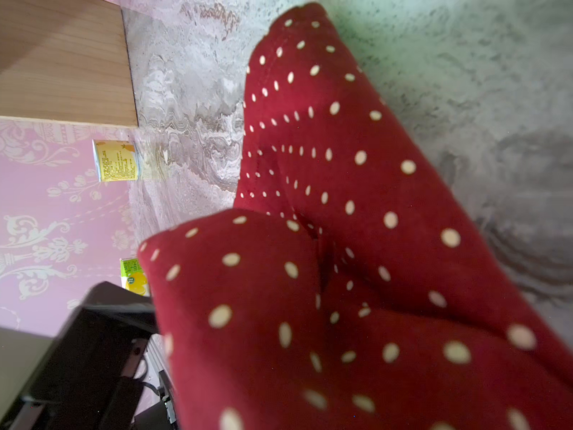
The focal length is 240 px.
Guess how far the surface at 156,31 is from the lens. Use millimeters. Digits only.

313

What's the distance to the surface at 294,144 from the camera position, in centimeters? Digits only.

11.1

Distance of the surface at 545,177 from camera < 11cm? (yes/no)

yes

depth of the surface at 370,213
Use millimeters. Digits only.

81

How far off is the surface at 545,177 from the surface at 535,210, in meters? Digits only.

0.009

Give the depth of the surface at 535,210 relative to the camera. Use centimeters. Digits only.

6.7

